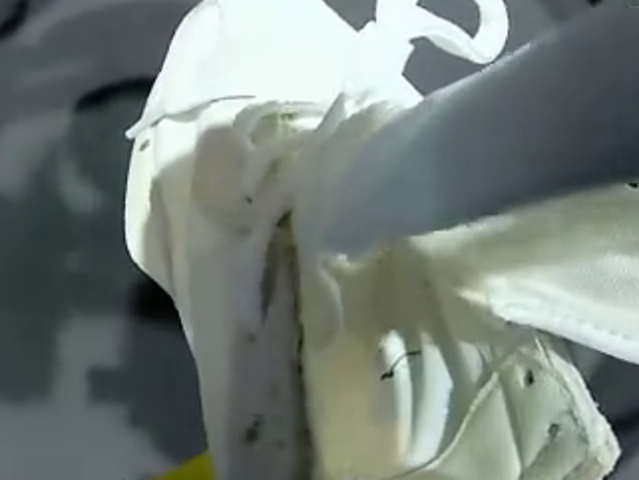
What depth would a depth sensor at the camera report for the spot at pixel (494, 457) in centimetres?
19.1 centimeters.
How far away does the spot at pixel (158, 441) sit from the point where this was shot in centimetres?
16.0 centimeters.
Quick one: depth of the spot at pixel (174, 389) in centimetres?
16.6 centimeters.
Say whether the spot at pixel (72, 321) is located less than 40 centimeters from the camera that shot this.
Yes.
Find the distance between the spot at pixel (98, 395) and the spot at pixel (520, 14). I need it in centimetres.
34.0 centimeters.
